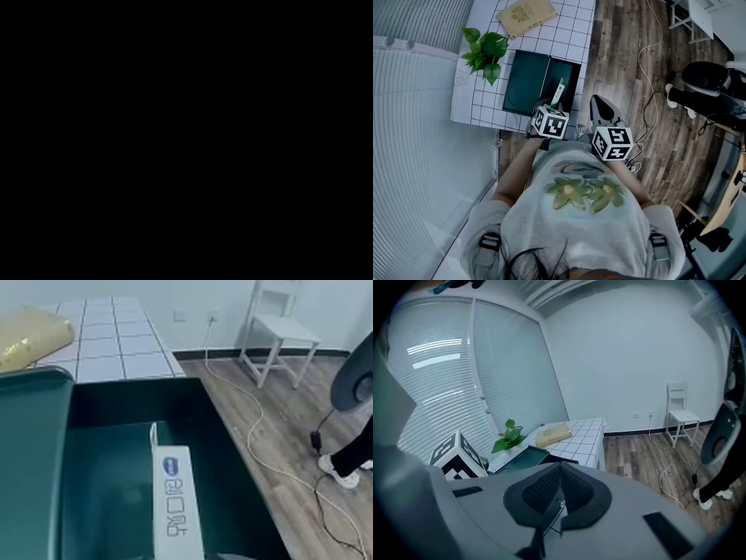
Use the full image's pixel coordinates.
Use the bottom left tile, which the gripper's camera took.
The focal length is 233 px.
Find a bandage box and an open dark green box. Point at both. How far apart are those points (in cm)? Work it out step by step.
Bandage box: pixel (176, 542), depth ≈ 10.4 cm
Open dark green box: pixel (124, 500), depth ≈ 19.5 cm
Offset across the image ≈ 4.5 cm
Depth offset = 19.5 − 10.4 = 9.1 cm
Straight-line distance = √(offset across the image² + depth offset²) = √(4.5² + 9.1²) = 10.2 cm
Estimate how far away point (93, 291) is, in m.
1.24
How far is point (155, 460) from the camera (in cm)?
13.0
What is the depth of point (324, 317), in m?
1.98
